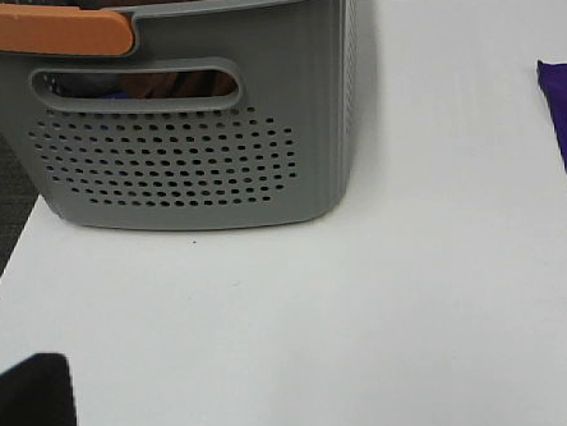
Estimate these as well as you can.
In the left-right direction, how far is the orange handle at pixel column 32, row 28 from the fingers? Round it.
15 centimetres to the left

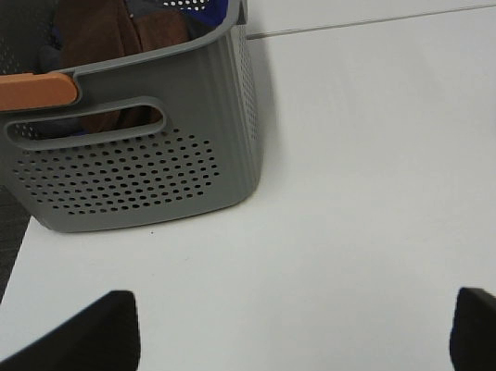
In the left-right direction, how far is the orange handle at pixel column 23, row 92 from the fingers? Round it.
19 centimetres to the left

